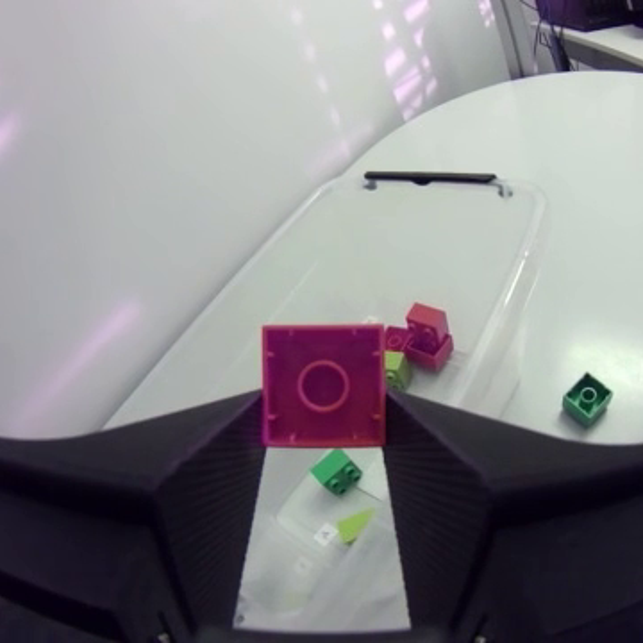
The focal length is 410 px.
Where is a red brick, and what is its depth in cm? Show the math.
Location: (325, 383)
Edge pixels: (261, 385), (384, 385)
Apparent size = 384 - 261 = 123 px
True size ~ 3.2 cm
Distance from the camera = focal length * true size / apparent size = 410 * 3.2 / 123 = 10.7 cm
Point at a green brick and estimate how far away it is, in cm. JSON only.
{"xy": [588, 400], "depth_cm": 26.8}
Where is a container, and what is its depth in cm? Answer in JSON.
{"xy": [484, 213], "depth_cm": 25.5}
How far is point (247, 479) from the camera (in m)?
0.082
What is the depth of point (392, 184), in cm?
29.2
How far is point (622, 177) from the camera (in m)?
0.428
